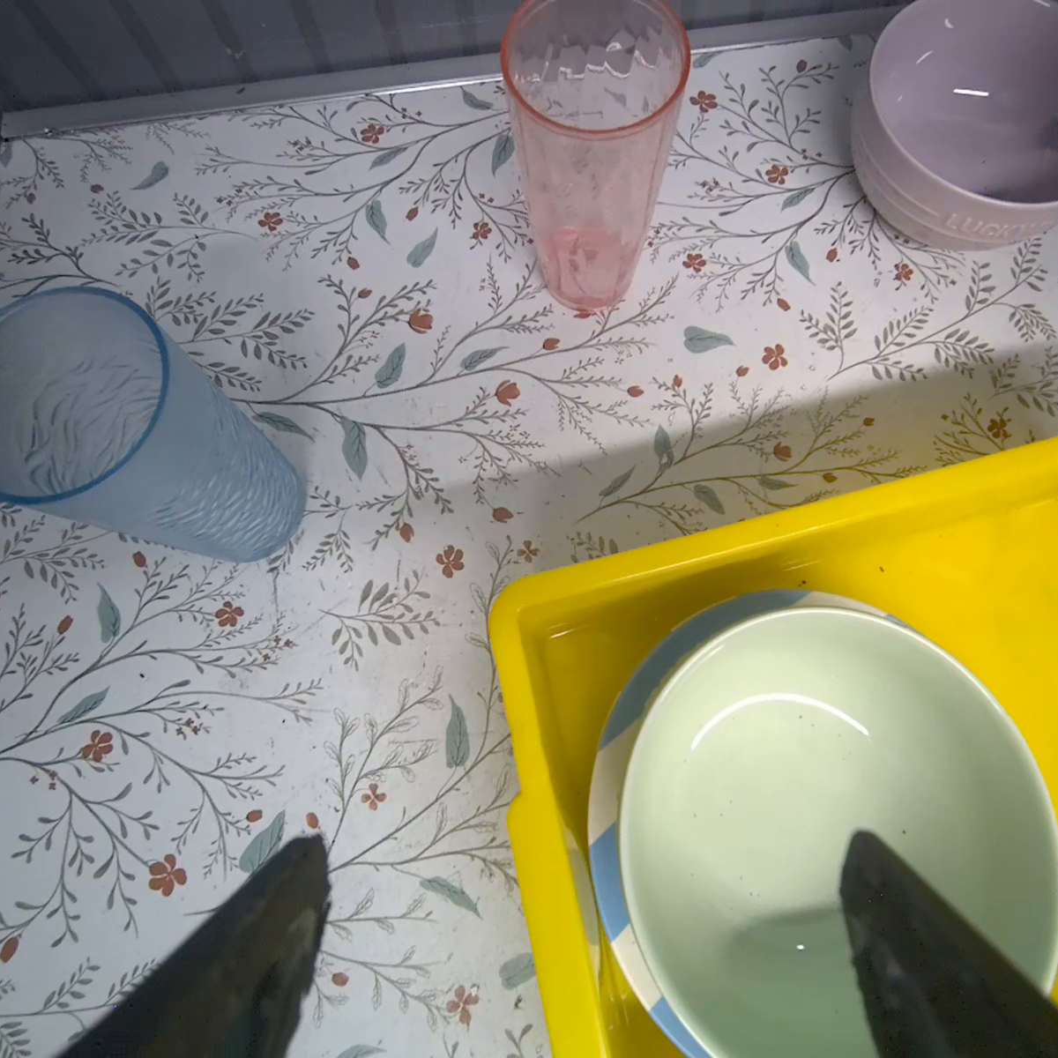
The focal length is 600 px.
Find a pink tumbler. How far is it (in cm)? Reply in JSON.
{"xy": [592, 56], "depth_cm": 29.0}
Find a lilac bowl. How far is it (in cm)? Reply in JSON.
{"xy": [986, 71], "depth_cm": 38.4}
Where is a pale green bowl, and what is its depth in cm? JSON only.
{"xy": [821, 725], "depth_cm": 26.6}
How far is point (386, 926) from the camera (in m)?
0.303
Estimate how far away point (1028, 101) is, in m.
0.381
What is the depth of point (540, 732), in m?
0.234
